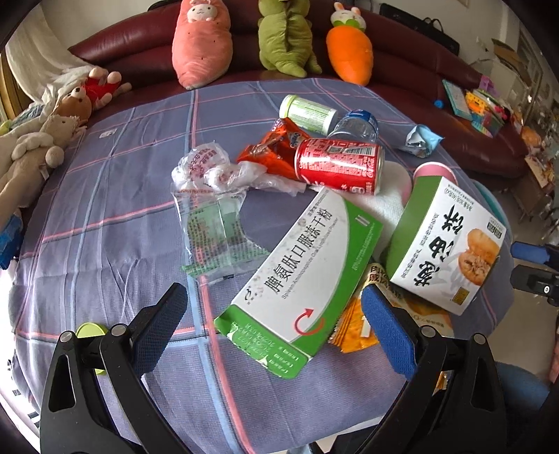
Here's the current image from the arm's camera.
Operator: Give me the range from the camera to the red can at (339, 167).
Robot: around 8.2 in
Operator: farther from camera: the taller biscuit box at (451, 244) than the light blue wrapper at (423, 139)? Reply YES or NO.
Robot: NO
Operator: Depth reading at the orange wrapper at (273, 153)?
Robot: around 9.7 in
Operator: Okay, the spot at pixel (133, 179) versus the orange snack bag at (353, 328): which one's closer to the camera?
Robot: the orange snack bag at (353, 328)
